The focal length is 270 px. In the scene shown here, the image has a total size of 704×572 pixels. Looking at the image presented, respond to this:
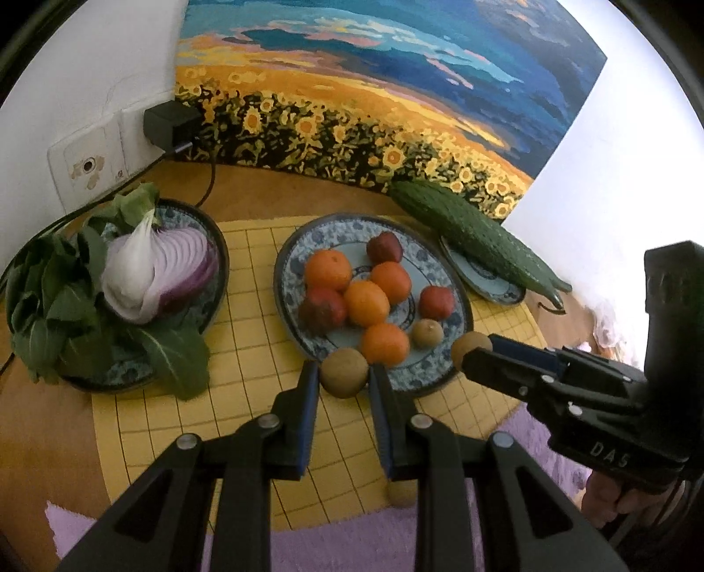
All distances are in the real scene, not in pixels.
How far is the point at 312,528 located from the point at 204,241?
188mm

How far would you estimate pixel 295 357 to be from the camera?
0.591 feet

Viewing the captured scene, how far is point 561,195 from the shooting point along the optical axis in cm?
29.3

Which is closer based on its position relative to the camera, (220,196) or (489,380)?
(489,380)

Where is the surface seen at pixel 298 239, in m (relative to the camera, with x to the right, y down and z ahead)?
(-0.034, -0.050, 0.215)

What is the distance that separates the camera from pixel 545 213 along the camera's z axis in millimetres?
325

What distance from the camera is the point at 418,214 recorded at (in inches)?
10.37

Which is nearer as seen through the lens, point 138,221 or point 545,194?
point 138,221

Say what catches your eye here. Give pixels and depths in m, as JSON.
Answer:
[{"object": "fruit plate", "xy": [453, 304], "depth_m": 0.214}, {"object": "kiwi", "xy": [343, 373], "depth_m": 0.111}, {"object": "halved onion", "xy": [159, 277], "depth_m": 0.124}, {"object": "cucumber", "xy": [475, 238], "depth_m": 0.258}]

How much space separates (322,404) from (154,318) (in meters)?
0.118

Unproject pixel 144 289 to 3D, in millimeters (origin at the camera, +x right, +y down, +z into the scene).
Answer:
(-107, -6, 119)

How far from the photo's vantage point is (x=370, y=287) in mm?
185

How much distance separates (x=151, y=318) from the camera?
0.125m

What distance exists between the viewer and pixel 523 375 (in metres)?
0.106

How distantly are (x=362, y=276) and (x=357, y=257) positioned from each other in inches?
0.80

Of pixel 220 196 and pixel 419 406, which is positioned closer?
pixel 419 406

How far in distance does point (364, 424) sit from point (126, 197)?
0.247m

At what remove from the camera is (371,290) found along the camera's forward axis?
0.184 m
